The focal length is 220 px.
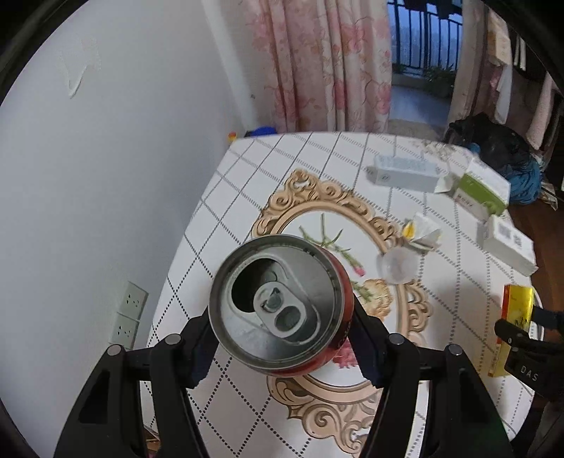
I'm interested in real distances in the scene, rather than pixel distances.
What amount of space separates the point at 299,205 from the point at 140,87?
0.596 m

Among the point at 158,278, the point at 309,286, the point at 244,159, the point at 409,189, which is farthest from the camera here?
the point at 158,278

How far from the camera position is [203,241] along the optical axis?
0.985ft

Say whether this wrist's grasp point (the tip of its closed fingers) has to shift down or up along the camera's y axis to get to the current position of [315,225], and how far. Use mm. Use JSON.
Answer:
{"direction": "up", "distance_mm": 52}

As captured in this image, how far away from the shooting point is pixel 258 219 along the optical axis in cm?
30.4

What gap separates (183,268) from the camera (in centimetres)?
28.1

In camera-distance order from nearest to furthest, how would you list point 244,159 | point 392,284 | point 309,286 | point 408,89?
1. point 309,286
2. point 392,284
3. point 244,159
4. point 408,89

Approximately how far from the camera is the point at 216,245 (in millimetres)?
293

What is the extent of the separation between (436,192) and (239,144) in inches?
15.66

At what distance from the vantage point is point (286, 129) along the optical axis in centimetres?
90.2

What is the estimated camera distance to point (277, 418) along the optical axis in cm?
16.3

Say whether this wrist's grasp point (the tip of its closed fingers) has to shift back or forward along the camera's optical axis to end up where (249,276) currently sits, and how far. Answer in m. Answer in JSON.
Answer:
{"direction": "back", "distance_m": 0.039}

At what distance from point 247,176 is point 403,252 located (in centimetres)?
27.6

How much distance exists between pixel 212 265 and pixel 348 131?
94.2cm

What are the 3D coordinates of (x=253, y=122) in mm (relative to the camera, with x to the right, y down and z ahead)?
(-178, -689, 1146)

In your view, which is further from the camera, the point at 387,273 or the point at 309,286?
the point at 387,273

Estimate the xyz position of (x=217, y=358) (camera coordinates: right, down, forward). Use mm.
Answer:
(-75, 134, 207)

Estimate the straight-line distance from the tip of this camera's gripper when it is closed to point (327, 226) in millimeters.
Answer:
166

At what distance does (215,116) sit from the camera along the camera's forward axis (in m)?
0.831

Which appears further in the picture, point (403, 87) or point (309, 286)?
point (403, 87)

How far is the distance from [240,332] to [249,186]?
0.296 metres

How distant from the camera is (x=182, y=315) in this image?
24.2cm

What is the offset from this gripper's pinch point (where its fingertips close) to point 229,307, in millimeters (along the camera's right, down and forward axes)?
(-22, -6, -45)

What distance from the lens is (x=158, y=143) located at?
1.770ft

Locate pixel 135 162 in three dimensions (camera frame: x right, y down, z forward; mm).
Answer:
(-409, -210, 467)

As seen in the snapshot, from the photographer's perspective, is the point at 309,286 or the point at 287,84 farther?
the point at 287,84

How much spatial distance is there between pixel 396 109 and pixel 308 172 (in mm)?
1580
